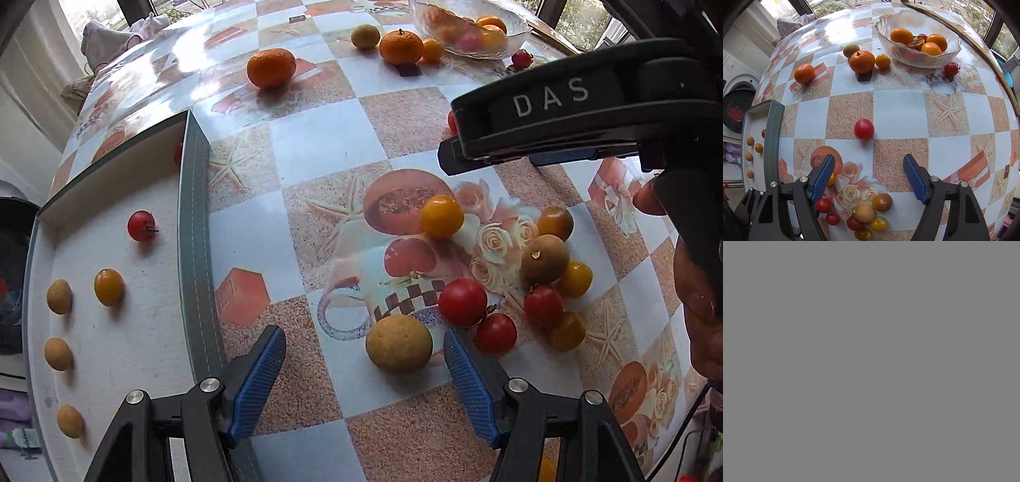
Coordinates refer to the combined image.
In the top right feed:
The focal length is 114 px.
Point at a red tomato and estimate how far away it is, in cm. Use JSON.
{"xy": [864, 129], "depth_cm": 11.9}
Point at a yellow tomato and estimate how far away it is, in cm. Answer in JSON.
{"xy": [882, 61], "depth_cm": 13.7}
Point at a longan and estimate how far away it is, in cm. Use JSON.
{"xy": [851, 50], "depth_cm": 15.0}
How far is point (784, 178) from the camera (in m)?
0.150
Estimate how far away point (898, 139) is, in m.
0.128
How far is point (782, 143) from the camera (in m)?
0.165
